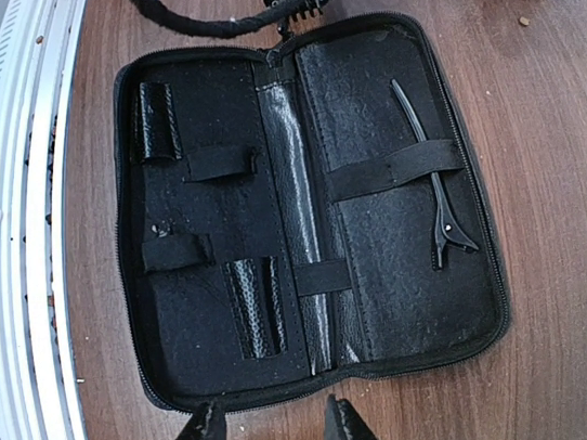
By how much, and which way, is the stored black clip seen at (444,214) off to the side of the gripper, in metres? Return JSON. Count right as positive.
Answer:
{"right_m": 0.092}
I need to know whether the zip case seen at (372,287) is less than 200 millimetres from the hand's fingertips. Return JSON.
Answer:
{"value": true}
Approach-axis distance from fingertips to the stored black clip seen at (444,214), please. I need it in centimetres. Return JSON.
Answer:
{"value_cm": 10.6}
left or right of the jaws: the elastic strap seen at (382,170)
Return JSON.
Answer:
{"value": "right"}
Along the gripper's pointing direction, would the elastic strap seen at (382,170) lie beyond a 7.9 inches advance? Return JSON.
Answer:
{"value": false}
